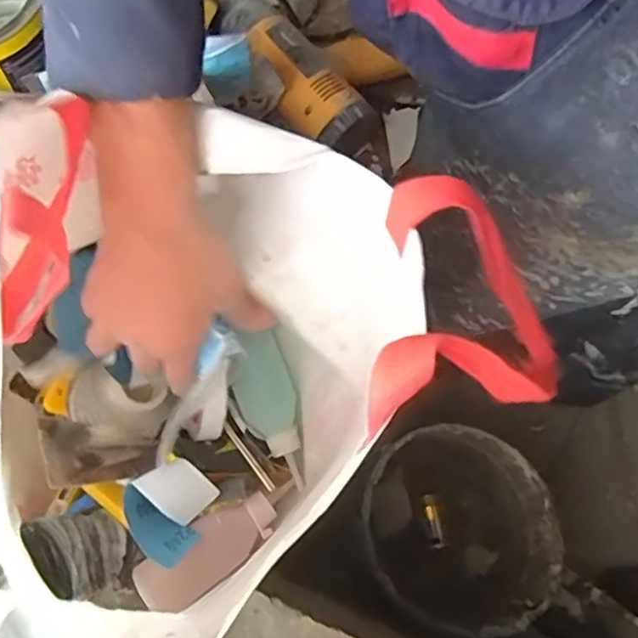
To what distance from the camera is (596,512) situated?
51.45 inches

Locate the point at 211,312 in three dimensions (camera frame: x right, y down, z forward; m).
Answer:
(-0.073, -0.005, 0.416)

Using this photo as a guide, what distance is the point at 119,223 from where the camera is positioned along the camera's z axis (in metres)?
0.366

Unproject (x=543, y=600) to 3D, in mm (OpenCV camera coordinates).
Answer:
(315, 397, 926)

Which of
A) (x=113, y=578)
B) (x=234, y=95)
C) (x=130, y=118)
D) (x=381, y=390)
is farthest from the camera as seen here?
(x=234, y=95)

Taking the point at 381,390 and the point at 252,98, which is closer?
the point at 381,390

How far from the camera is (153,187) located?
0.364 meters

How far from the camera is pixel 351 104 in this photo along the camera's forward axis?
0.594 metres

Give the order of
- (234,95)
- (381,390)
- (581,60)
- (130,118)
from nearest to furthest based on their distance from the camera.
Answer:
1. (381,390)
2. (581,60)
3. (130,118)
4. (234,95)

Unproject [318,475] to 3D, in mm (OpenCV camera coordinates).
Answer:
(-2, 119, 484)

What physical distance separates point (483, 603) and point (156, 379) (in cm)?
84.4

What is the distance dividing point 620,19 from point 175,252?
0.867ft

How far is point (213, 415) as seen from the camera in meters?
0.456

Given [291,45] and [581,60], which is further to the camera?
[291,45]

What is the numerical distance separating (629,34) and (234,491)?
384 mm

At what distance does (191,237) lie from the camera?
0.392 m

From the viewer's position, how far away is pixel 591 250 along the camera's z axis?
0.437 meters

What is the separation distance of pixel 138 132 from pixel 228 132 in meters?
0.052

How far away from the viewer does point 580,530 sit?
1.283 meters

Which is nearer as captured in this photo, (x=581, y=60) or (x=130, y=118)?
(x=581, y=60)

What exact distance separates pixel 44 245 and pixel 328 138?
14.66 inches

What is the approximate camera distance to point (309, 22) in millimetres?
705

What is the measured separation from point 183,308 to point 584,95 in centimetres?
25.9
